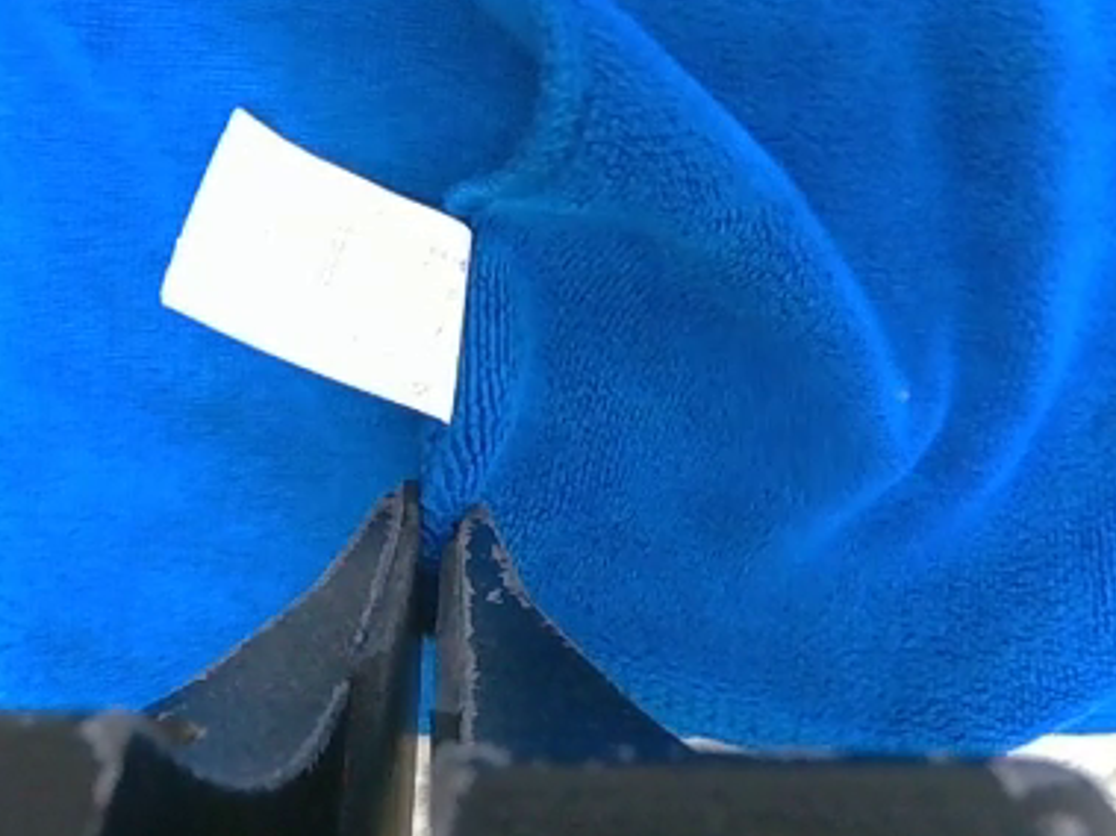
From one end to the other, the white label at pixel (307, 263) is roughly 0.039 meters.
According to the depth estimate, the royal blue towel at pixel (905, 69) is 0.158 meters from the camera.
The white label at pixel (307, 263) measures 0.026 meters across.
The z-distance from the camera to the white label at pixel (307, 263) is 0.151 meters.
